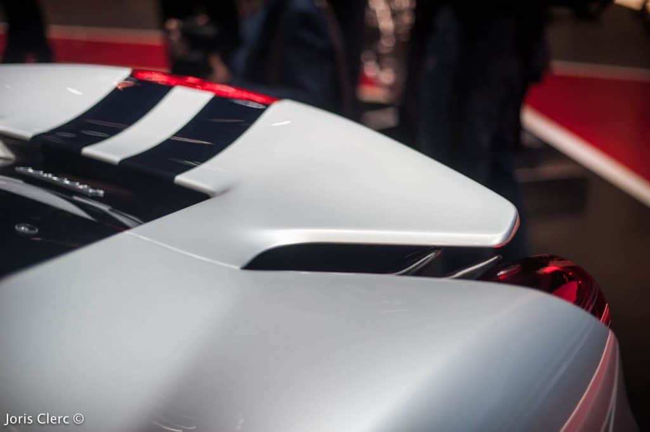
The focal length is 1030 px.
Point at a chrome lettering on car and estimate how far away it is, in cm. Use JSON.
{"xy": [60, 181], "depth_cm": 209.8}
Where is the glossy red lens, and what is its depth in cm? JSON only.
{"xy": [202, 86], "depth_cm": 242.4}
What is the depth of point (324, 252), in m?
1.955
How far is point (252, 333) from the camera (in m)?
1.754
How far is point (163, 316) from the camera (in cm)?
177.3
